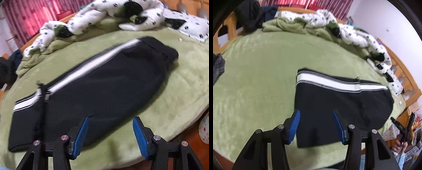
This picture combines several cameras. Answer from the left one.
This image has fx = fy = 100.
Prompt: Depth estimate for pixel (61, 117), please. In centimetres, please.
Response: 22.8 centimetres

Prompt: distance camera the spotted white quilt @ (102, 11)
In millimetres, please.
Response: 567 millimetres

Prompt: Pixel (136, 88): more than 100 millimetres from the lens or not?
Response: yes

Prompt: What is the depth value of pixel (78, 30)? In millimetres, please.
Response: 648 millimetres

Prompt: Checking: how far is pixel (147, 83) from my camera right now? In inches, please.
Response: 8.0 inches

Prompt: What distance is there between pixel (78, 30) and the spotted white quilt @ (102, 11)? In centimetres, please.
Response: 22.5 centimetres

